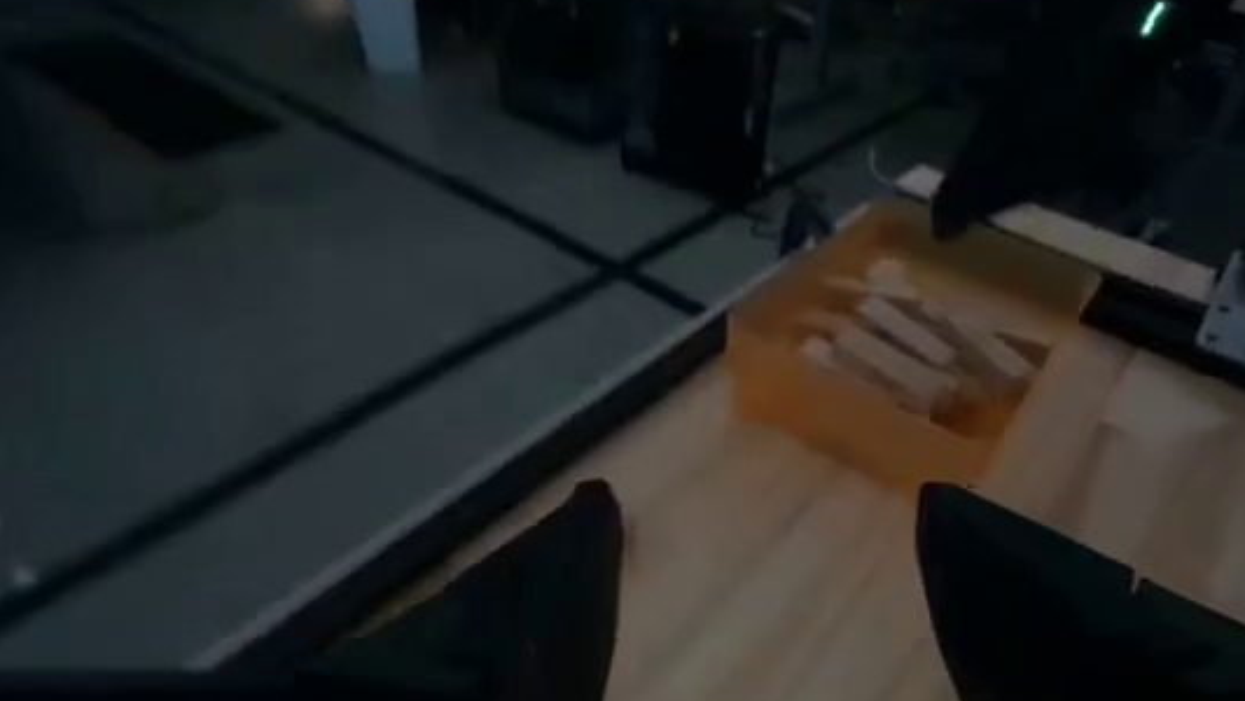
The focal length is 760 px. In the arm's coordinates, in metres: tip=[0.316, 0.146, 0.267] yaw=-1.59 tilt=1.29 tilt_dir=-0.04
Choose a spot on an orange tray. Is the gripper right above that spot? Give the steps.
Orange tray: pixel (825, 414)
Going straight down, the gripper lands: below the image
Error right in the image ≈ 0.078 m
Error up in the image ≈ 0.300 m
Image right, in the arm's axes = (cos(yaw), sin(yaw)) = (cos(-1.59), sin(-1.59)) = (-0.019, -1.000)
Image up, in the arm's axes = (-sin(yaw), cos(yaw)) = (1.000, -0.019)
Move = error right × image right + error up × image up = 0.078 × (-0.019, -1.000) + 0.300 × (1.000, -0.019) = (0.299, -0.084) m
Target = tip + move = (0.316, 0.146) + (0.299, -0.084) = (0.615, 0.062) m
Length of the move = √(0.299² + (-0.084)²) = 0.311 m
Lined up (within 0.02 m)? 0.311 ≥ 0.02, so no
